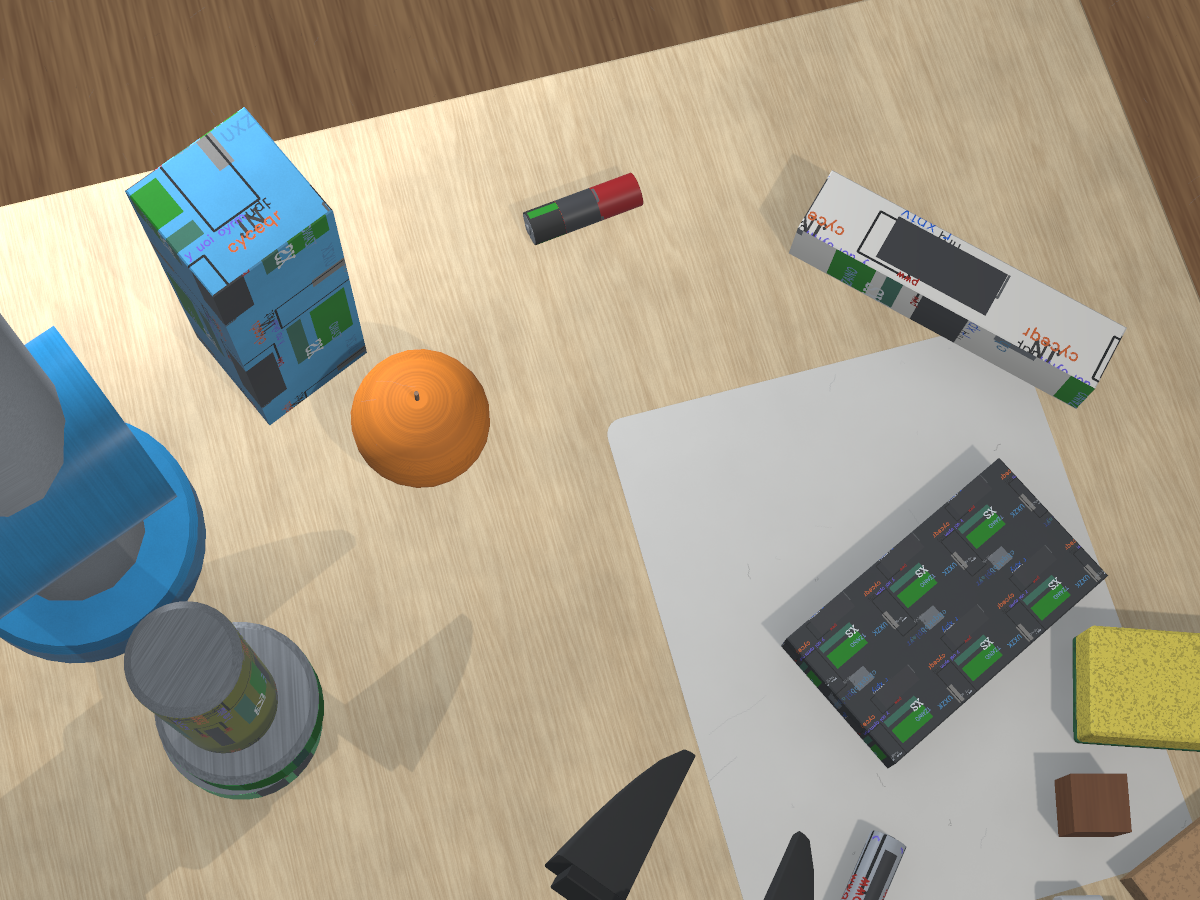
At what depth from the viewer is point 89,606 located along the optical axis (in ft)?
3.275

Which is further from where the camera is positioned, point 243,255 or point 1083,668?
point 1083,668

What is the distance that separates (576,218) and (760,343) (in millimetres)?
132

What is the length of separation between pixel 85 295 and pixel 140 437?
4.46 inches

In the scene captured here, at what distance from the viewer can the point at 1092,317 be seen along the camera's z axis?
1065 millimetres

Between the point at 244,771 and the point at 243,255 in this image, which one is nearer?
the point at 243,255

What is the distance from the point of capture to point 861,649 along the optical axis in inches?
40.11

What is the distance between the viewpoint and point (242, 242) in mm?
878

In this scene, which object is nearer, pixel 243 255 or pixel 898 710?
pixel 243 255

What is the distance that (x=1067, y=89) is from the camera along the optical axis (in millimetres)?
1151

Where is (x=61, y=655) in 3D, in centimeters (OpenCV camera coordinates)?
(-29.2, 11.1, 99.7)

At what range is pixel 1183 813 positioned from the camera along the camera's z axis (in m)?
1.025

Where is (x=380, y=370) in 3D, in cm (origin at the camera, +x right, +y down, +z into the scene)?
(-12.1, -4.4, 101.6)

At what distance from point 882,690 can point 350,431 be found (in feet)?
1.106

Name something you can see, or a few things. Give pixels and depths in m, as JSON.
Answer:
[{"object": "block", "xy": [1092, 805], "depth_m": 0.993}, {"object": "box", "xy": [943, 612], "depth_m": 1.027}]

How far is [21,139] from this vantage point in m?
1.863

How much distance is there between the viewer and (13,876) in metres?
0.990

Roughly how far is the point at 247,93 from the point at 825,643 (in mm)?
1103
